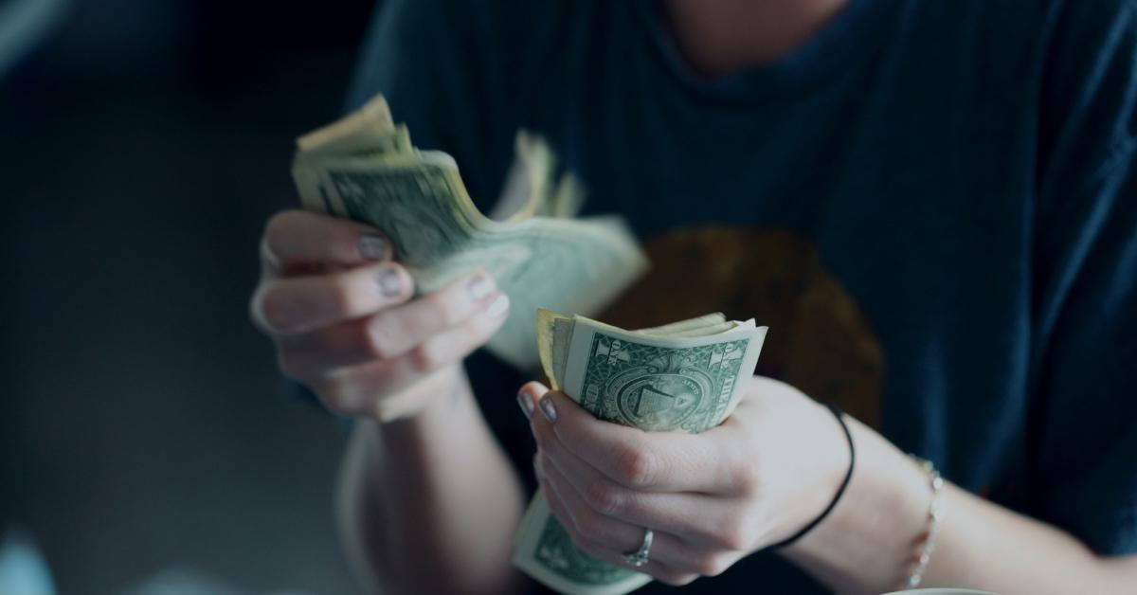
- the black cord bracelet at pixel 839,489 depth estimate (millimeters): 529
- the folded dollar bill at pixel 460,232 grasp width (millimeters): 61
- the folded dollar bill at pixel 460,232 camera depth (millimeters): 504
